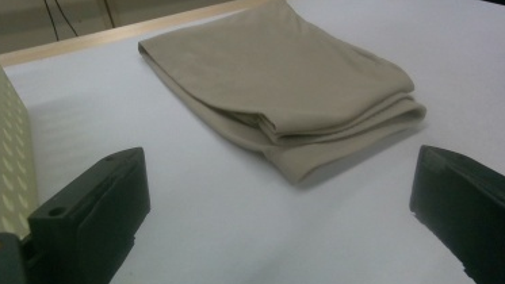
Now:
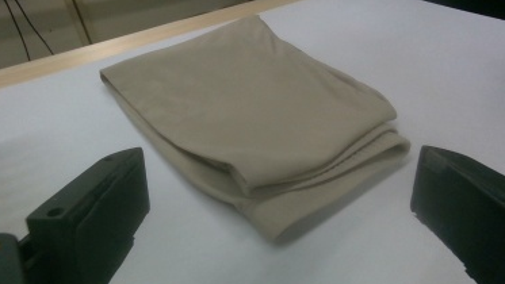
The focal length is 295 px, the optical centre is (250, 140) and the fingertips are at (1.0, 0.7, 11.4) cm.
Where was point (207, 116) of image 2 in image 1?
[237, 83]
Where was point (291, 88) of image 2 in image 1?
[315, 62]
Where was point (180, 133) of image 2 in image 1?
[213, 95]
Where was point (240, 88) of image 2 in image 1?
[267, 61]
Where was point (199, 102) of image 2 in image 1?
[229, 71]
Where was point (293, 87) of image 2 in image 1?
[316, 61]
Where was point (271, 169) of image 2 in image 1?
[297, 121]
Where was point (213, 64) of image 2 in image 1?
[242, 39]
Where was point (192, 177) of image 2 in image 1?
[224, 131]
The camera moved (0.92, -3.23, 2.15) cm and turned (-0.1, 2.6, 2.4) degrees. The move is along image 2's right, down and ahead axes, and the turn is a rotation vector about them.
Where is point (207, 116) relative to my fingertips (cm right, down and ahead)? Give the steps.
Match in image 1: (237, 83)
Lens distortion: small
Corrected for the turn = (237, 83) rotated by (0.1, -2.6, -2.4) degrees = (221, 83)
Disparity in y = 83 − 116 = -33 px
Pixels from centre = 83 − 140 = -57 px
Depth = (focal length × move down − pixels from centre × move ahead) / disparity = (295 × (-3.23) − (-57) × 2.15) / (-33) = (-952.85 − (-122.55)) / (-33) = -830.3 / (-33) = 25.2 cm
Right of the camera = (x − centre x) × depth / focal length = (207 − 250) × 25.2 / 295 = -3.7 cm
Down from the camera = (y − centre y) × depth / focal length = (116 − 140) × 25.2 / 295 = -2.1 cm
Offset = (right, down, depth) − fingertips = (-3.7, -2.1, 25.2) − (1.0, 0.7, 11.4) = (-4.7, -2.8, 13.8) cm
Would the fingertips close on that exact spot? no
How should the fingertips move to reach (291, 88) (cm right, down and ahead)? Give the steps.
Match in image 1: (315, 62)
Lens distortion: small
Corrected for the turn = (315, 62) rotated by (0.1, -2.6, -2.4) degrees = (298, 60)
Disparity in y = 60 − 88 = -28 px
Pixels from centre = 60 − 140 = -80 px
Depth = (focal length × move down − pixels from centre × move ahead) / disparity = (295 × (-3.23) − (-80) × 2.15) / (-28) = (-952.85 − (-172)) / (-28) = -780.85 / (-28) = 27.9 cm
Right of the camera = (x − centre x) × depth / focal length = (291 − 250) × 27.9 / 295 = 3.9 cm
Down from the camera = (y − centre y) × depth / focal length = (88 − 140) × 27.9 / 295 = -4.9 cm
Offset = (right, down, depth) − fingertips = (3.9, -4.9, 27.9) − (1.0, 0.7, 11.4) = (2.9, -5.6, 16.5) cm
Would the fingertips close on that exact spot? no
